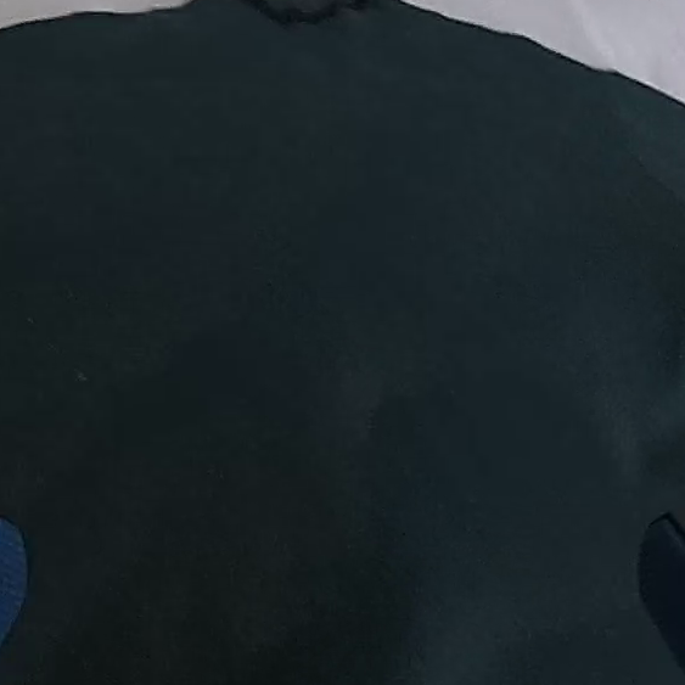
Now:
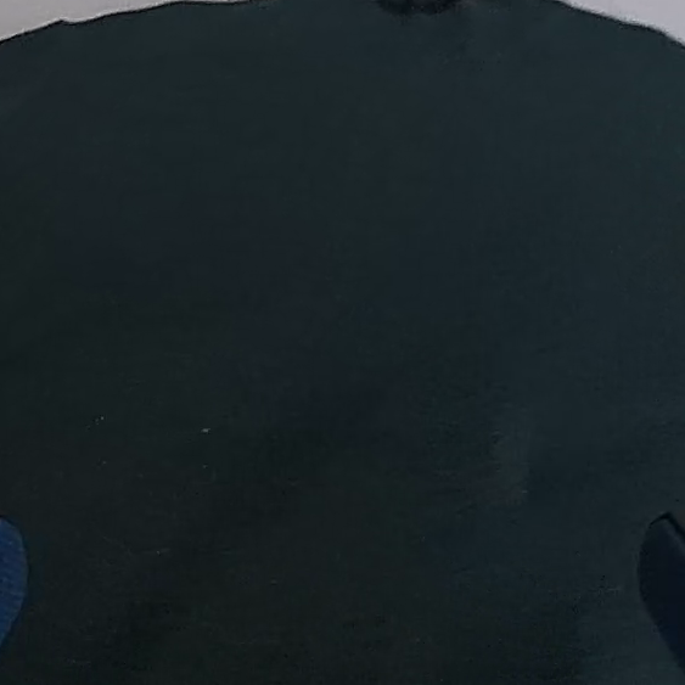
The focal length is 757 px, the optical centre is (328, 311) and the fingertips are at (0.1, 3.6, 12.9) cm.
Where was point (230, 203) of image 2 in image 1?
[117, 184]
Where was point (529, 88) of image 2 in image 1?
[395, 87]
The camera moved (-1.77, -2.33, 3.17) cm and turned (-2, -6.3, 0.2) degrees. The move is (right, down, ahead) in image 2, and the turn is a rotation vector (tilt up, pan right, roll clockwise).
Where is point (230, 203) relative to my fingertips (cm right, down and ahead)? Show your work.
Same point in image 1: (117, 184)
Lens distortion: too large to triangulate
Depth by eye ≈ 28.6 cm
Right of the camera = (x − centre x) × depth ÷ focal length = (230 − 328) × 28.6 ÷ 757 = -3.7 cm
Down from the camera = (y − centre y) × depth ÷ focal length = (203 − 311) × 28.6 ÷ 757 = -4.1 cm
Offset = (right, down, depth) − fingertips = (-3.7, -4.1, 28.6) − (0.1, 3.6, 12.9) = (-3.8, -7.7, 15.7) cm
Between the fingers? no
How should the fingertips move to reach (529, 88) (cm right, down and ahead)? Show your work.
Same point in image 1: (395, 87)
Lens distortion: too large to triangulate
Depth by eye ≈ 33.4 cm
Right of the camera ≈ 9.4 cm
Down from the camera ≈ -10.4 cm
Offset = (right, down, depth) − fingertips = (9.4, -10.4, 33.4) − (0.1, 3.6, 12.9) = (9.3, -14.0, 20.5) cm
Between the fingers? no
